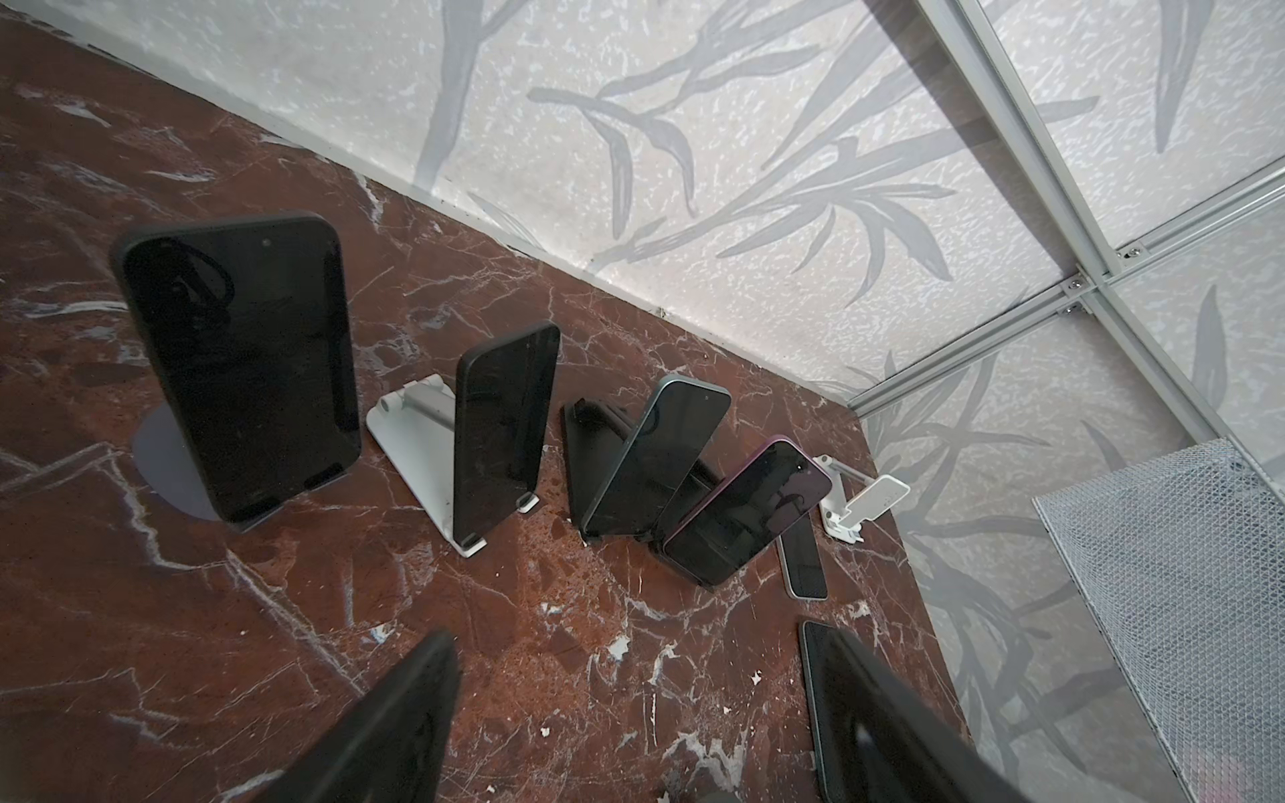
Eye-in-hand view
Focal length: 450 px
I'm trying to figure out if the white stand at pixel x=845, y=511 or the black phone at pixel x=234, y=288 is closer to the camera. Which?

The black phone

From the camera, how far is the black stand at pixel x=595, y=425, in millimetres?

~442 mm

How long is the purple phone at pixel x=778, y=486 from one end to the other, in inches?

~5.8 in

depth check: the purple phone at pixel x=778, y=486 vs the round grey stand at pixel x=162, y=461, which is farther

The purple phone

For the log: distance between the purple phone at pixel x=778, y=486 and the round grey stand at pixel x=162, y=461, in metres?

~0.400 m

